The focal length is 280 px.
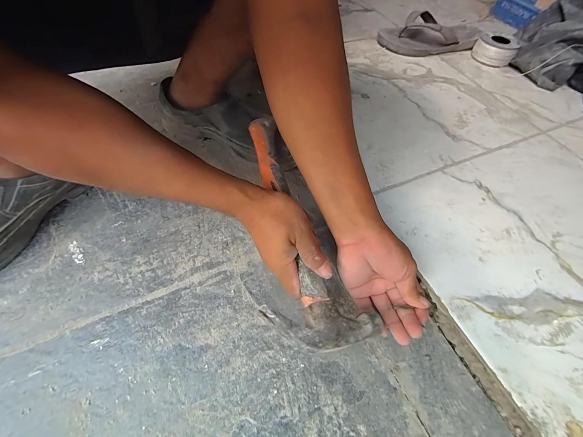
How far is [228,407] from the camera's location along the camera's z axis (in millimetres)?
287

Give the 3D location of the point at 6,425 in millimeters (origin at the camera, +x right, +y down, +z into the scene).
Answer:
(-280, 203, 270)

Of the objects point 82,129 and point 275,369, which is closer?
point 82,129

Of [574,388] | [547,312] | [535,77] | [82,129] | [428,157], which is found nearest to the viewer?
[82,129]

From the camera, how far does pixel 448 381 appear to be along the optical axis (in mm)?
309

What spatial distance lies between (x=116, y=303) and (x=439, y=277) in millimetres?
392

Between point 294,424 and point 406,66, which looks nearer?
point 294,424

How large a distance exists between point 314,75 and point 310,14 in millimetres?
48

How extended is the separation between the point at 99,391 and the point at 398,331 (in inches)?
12.82

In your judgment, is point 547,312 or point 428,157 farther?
point 428,157

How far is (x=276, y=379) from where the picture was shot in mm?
302

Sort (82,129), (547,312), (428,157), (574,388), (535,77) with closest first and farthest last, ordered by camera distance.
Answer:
(82,129) → (574,388) → (547,312) → (428,157) → (535,77)

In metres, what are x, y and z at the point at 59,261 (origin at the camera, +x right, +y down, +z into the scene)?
(-0.305, 0.057, 0.362)

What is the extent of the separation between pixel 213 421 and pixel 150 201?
0.307 metres

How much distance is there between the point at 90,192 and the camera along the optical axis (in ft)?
1.394

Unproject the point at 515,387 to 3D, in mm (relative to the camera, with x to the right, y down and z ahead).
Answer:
(217, 164, 267)

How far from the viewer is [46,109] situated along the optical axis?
0.215 meters

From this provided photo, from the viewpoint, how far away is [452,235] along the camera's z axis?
360 millimetres

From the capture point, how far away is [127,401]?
285 millimetres

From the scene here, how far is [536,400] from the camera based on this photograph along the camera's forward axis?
26.3 cm

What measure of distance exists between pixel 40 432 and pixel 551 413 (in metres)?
0.490

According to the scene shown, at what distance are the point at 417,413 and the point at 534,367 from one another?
4.97 inches

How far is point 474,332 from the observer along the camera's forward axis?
0.295 m
